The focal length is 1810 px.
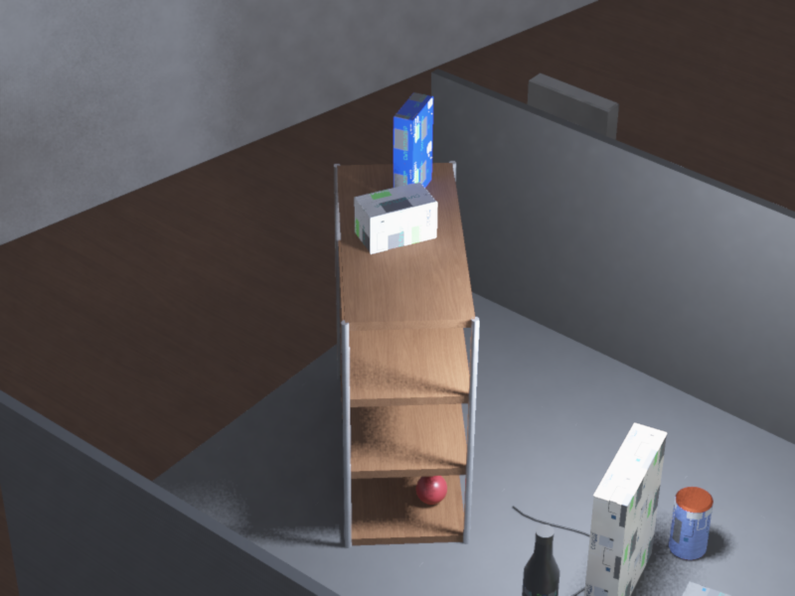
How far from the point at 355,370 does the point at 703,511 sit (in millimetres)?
648

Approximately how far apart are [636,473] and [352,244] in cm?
61.4

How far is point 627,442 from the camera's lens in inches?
118.55

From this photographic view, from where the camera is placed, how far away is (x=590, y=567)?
9.855ft

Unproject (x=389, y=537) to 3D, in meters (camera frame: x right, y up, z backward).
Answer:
(-0.015, -0.425, -3.206)

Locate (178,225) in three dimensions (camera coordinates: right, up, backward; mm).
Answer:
(-677, 223, -5598)

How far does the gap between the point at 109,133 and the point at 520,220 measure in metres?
2.288

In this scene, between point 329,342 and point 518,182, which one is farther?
point 329,342

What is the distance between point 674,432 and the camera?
11.358 ft

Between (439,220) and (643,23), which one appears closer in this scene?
(439,220)

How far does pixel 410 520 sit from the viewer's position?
10.637 ft

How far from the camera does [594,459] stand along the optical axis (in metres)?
3.400

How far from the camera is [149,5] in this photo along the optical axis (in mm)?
5442

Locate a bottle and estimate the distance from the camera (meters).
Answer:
(542, 566), 2.940 meters

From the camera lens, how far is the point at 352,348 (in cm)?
311.8

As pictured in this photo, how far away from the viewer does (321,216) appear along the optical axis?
5.646m

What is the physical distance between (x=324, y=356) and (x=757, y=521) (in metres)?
0.925

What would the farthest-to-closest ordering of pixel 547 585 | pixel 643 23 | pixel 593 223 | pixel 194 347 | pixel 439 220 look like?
pixel 643 23 > pixel 194 347 > pixel 593 223 > pixel 439 220 > pixel 547 585
